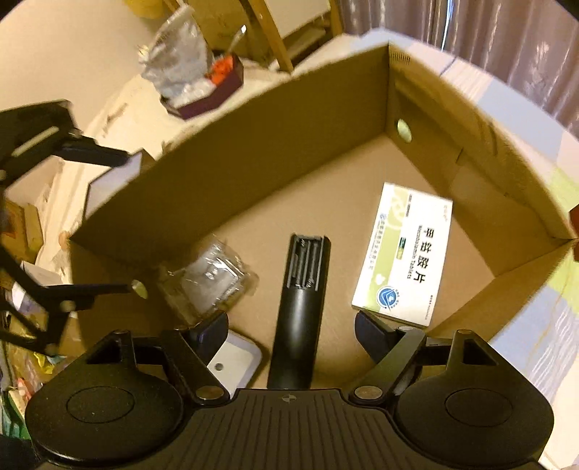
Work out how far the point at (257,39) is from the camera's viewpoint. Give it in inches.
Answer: 28.1 in
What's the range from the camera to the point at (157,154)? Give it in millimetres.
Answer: 765 mm
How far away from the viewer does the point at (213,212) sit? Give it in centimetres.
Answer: 26.9 cm
